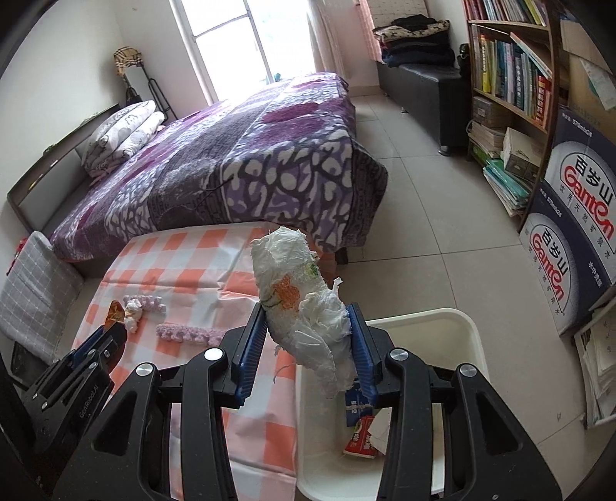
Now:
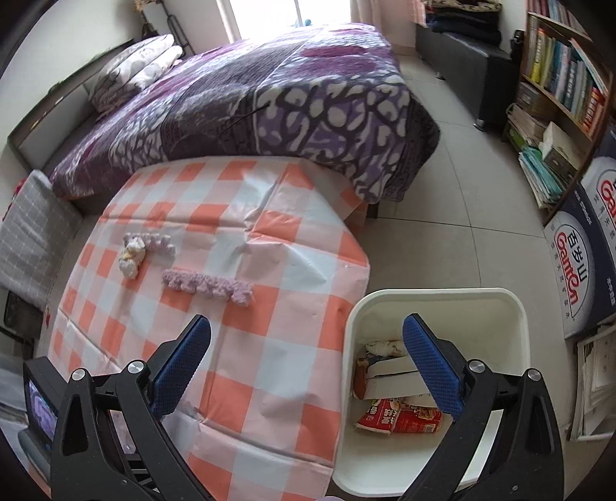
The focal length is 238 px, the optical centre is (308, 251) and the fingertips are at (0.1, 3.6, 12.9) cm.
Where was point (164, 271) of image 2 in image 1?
[158, 325]
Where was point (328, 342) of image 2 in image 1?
[282, 371]
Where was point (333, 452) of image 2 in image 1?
[293, 462]
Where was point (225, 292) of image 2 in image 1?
[204, 339]
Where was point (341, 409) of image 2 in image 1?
[297, 425]
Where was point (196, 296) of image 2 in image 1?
[183, 343]
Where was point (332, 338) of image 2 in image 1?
[285, 368]
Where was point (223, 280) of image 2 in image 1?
[202, 330]
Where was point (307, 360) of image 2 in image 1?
[266, 387]
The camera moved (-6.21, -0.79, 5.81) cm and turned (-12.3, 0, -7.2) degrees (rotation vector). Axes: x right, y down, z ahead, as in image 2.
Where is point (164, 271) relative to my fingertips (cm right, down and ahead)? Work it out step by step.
Same point in image 1: (158, 325)
Lens distortion: too large to triangulate
Estimated depth: about 28.6 cm
Right of the camera: about -19.8 cm
Down from the camera: about 2.8 cm
Offset = (right, down, depth) - fingertips = (-19.8, 2.8, 28.6) - (0.1, 3.6, 12.9) = (-19.9, -0.8, 15.7) cm
If I closed now, would that point be between the fingertips? no
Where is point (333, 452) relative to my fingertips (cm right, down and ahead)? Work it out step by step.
Same point in image 1: (293, 462)
Lens distortion: too large to triangulate
Estimated depth: about 15.6 cm
Right of the camera: about 2.3 cm
Down from the camera: about 18.0 cm
Offset = (right, down, depth) - fingertips = (2.3, 18.0, 15.6) - (0.1, 3.6, 12.9) = (2.2, 14.4, 2.7) cm
If I closed now, would that point be between the fingertips? no
